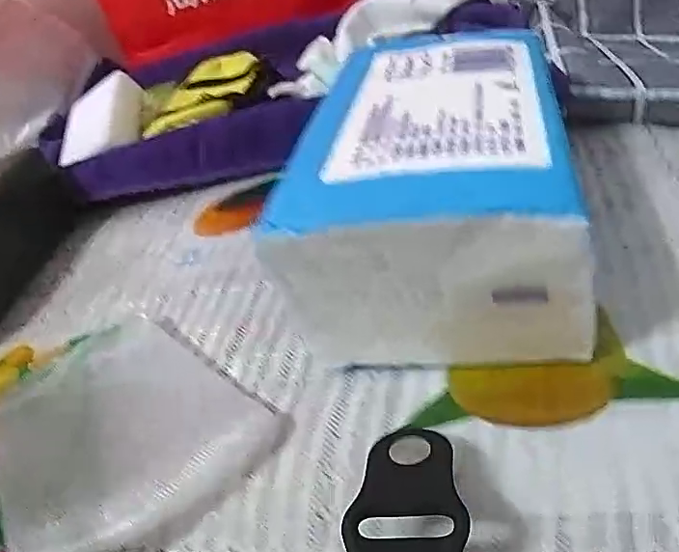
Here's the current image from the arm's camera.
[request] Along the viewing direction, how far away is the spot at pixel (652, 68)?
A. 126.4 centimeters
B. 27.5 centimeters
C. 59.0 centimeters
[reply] B. 27.5 centimeters
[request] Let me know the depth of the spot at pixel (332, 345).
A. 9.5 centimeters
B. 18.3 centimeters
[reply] B. 18.3 centimeters
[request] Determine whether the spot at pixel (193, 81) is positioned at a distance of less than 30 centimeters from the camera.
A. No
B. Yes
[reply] A. No
